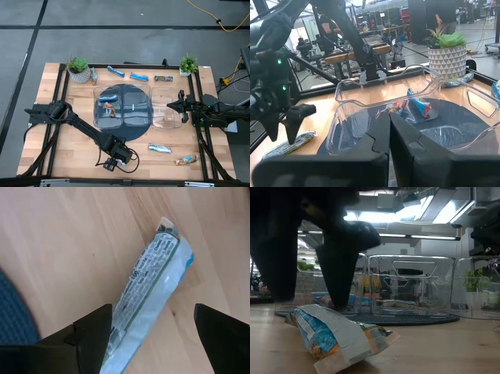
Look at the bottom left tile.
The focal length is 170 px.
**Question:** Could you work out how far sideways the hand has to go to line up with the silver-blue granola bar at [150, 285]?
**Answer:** right 0.2cm

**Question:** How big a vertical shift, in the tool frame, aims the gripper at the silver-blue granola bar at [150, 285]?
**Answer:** up 1.2cm

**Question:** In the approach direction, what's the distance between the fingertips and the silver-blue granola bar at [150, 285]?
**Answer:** 1.4cm

